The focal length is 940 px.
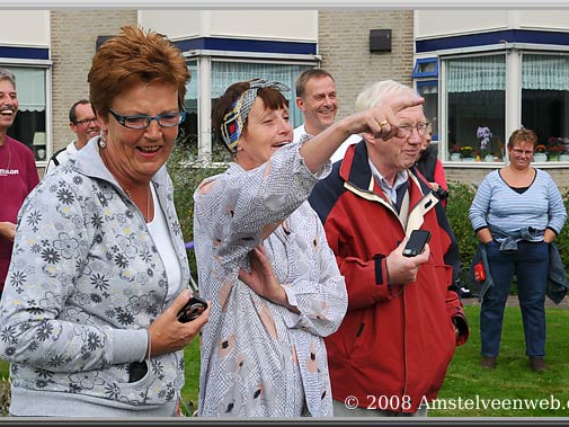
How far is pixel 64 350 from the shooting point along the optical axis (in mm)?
2655

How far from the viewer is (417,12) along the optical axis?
66.4 ft

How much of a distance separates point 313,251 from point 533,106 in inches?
657

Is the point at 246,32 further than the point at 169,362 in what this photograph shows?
Yes

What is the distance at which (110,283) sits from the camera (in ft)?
9.09

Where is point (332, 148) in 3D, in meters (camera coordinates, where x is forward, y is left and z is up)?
(2.67, -0.14, 0.19)

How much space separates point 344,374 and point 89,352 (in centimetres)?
182

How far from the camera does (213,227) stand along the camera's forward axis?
325 cm

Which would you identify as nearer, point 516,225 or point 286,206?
point 286,206

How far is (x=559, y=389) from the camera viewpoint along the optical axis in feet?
24.4

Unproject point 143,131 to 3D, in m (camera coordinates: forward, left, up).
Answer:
(2.88, 0.43, 0.25)

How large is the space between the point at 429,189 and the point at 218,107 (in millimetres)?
1234

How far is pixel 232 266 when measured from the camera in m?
3.39

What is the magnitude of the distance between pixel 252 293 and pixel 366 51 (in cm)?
1727

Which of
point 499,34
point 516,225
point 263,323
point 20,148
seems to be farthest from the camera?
point 499,34

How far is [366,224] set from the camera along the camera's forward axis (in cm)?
428

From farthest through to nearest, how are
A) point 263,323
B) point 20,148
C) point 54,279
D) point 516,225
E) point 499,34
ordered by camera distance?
point 499,34 > point 516,225 > point 20,148 > point 263,323 > point 54,279

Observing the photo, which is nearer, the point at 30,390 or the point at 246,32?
the point at 30,390

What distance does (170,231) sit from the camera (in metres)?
3.09

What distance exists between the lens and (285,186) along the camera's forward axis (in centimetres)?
280

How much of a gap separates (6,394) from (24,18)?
1742cm

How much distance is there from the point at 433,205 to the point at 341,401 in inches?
40.0

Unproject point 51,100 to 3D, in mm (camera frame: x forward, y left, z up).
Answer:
(21293, 5243, 2534)
